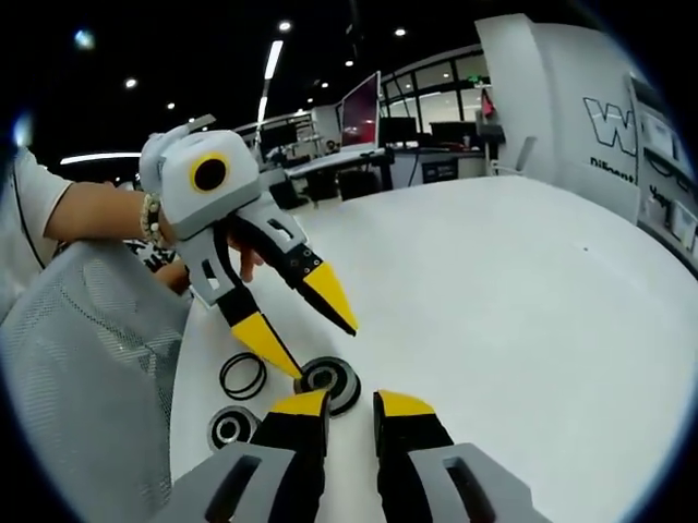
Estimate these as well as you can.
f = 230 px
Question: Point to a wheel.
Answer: (329, 381)

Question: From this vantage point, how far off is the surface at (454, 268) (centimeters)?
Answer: 24.7

